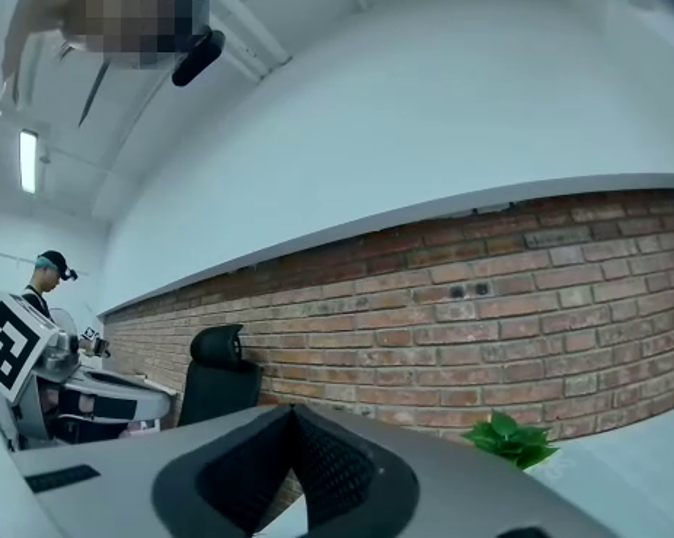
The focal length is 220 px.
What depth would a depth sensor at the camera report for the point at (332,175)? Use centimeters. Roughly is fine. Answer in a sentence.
Relative to the camera, the point at (332,175) sits at a depth of 73 cm.
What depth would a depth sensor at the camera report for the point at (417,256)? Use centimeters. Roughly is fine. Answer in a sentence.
Relative to the camera, the point at (417,256) sits at a depth of 69 cm.
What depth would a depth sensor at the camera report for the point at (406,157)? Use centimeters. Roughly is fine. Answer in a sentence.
Relative to the camera, the point at (406,157) sits at a depth of 63 cm.
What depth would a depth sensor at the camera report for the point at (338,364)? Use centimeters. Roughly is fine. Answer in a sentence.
Relative to the camera, the point at (338,364) sits at a depth of 68 cm.
